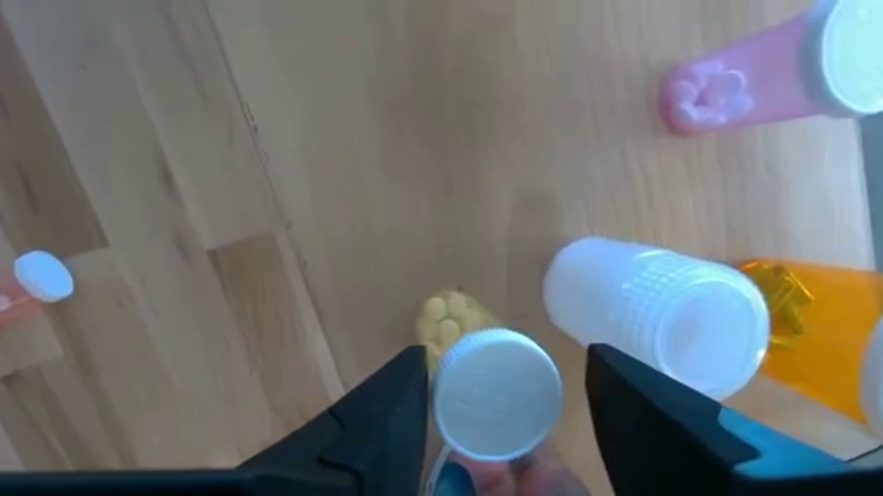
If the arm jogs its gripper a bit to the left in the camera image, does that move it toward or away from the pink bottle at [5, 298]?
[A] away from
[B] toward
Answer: B
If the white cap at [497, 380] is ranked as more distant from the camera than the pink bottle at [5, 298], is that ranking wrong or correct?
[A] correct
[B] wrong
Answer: B
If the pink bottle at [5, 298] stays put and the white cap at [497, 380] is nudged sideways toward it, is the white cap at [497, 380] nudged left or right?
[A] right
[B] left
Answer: B
